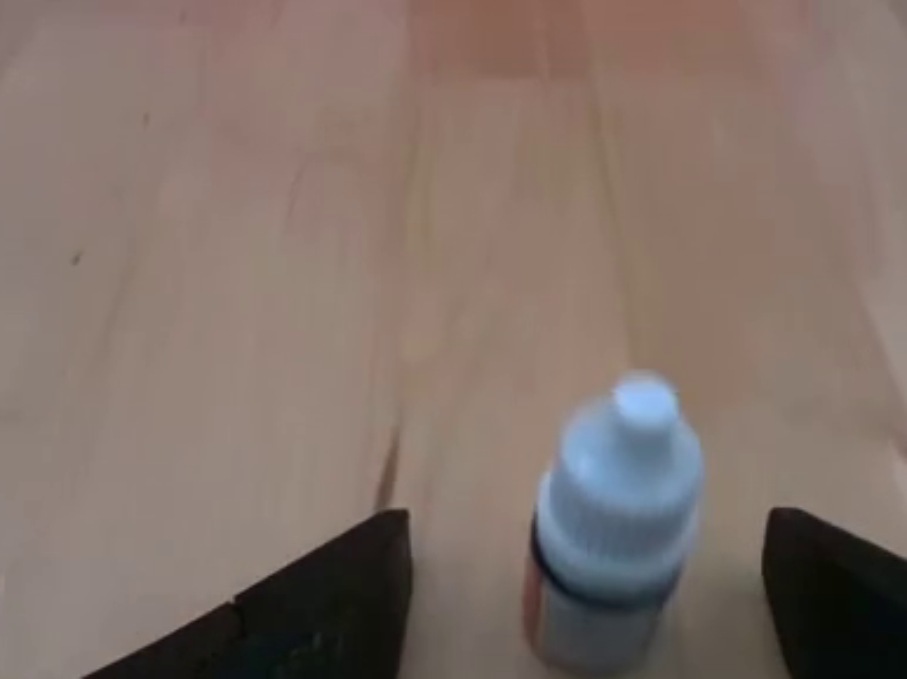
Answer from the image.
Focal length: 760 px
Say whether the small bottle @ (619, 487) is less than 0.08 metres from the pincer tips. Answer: Yes.
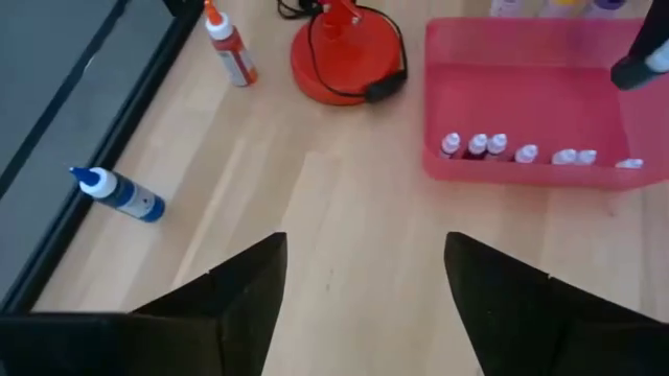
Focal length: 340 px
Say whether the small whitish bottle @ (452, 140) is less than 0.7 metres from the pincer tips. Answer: Yes.
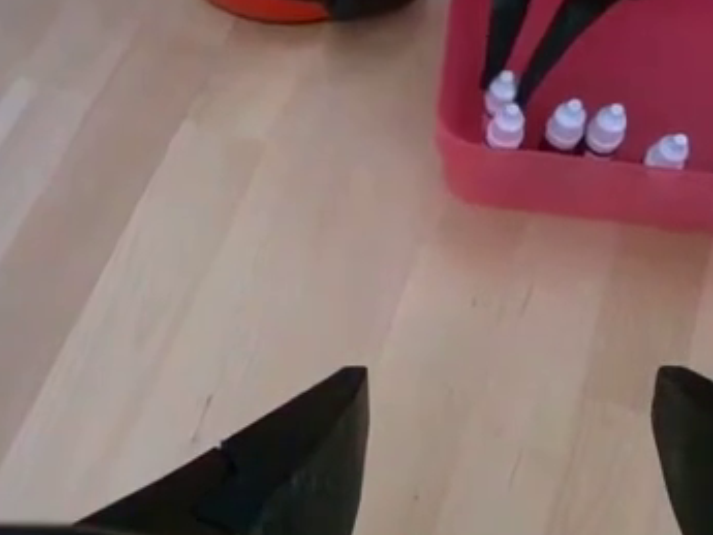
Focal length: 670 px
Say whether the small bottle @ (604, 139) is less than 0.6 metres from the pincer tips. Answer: Yes.
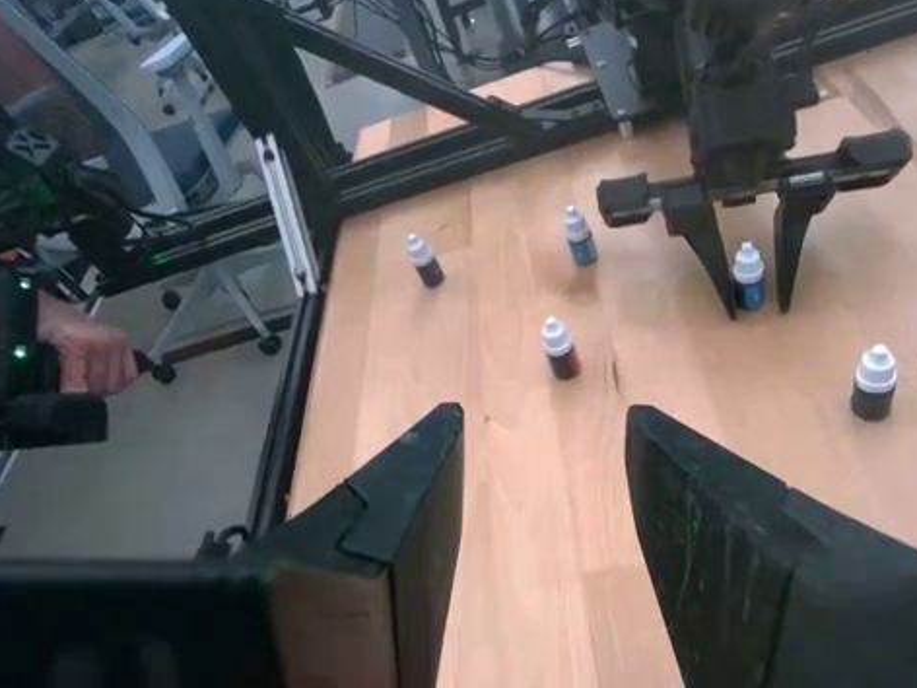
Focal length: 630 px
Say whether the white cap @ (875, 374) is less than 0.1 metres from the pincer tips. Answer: No.
